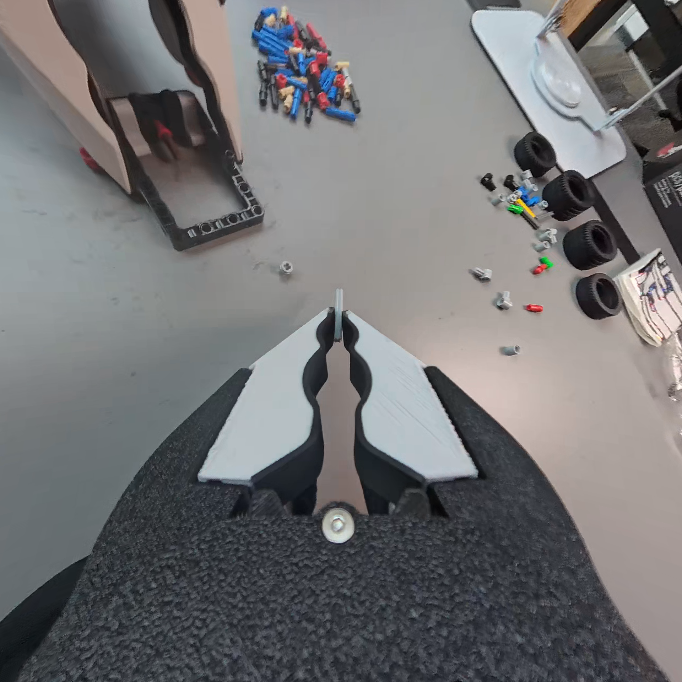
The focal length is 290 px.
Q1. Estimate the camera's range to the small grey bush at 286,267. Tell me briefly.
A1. It's roughly 0.178 metres from the lens.

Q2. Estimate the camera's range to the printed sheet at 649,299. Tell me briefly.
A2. It's roughly 0.297 metres from the lens.

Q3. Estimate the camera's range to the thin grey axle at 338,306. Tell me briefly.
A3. It's roughly 0.143 metres from the lens.

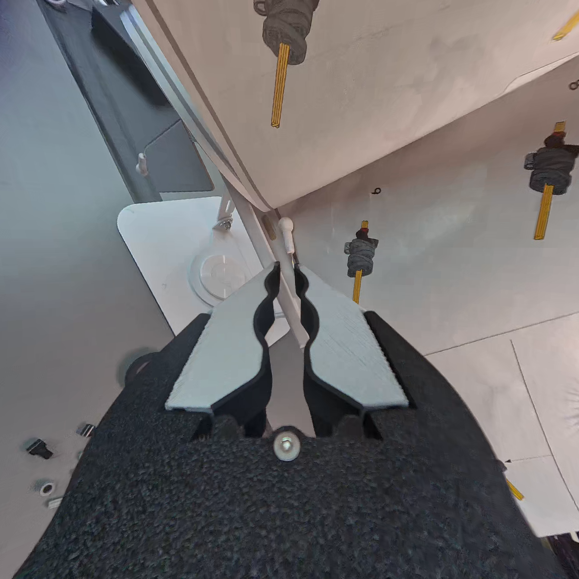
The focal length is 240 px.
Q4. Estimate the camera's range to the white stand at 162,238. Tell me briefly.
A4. It's roughly 0.285 metres from the lens.

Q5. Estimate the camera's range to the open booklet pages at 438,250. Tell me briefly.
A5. It's roughly 0.140 metres from the lens.

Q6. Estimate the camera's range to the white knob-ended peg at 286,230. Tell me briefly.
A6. It's roughly 0.160 metres from the lens.

